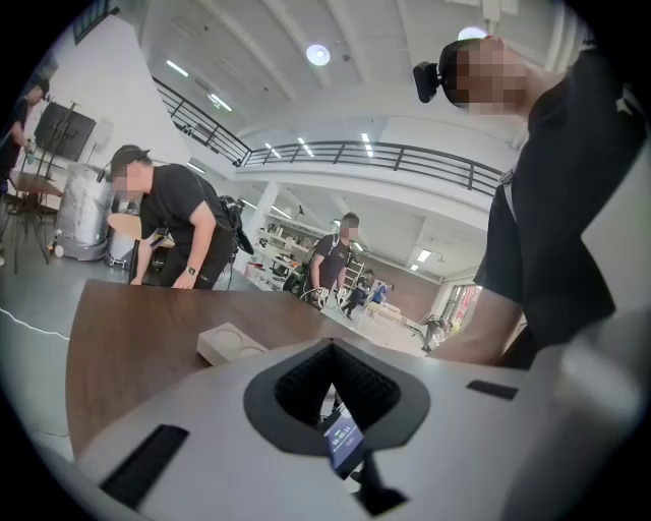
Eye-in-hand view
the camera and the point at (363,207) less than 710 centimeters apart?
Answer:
Yes
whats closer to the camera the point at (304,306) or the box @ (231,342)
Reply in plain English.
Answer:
From the camera's viewpoint, the closer of the point at (304,306) and the box @ (231,342) is the box @ (231,342).
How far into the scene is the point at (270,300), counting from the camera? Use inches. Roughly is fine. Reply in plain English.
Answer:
The camera sees the point at (270,300) at a depth of 36 inches.
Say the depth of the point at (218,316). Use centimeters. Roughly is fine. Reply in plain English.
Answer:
The camera sees the point at (218,316) at a depth of 52 centimeters.
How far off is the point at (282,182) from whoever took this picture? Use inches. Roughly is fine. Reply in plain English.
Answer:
Seen from the camera, the point at (282,182) lies at a depth of 127 inches.
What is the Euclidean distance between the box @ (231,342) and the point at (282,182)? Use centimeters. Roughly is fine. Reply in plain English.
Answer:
The straight-line distance between the box @ (231,342) and the point at (282,182) is 363 centimeters.
